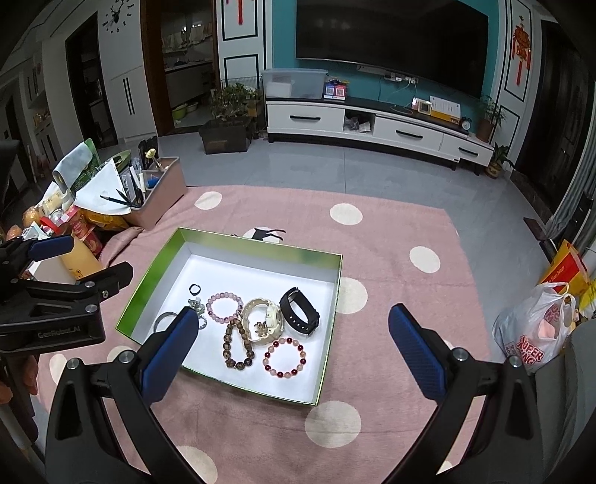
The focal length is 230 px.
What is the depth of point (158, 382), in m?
0.06
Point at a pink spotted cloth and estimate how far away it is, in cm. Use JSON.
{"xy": [371, 412], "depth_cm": 22.6}
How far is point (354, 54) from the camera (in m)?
1.31
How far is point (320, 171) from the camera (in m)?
1.49
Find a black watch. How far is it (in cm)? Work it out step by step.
Pixel: (292, 295)
Opposite edges: (283, 294), (313, 330)
Size in the image = √((313 − 283)² + (330 − 294)²) = 47 px
True size ≈ 6.3 cm
Depth = focal length × true size / size in the image = 230 × 6.3 / 47 = 30.8 cm
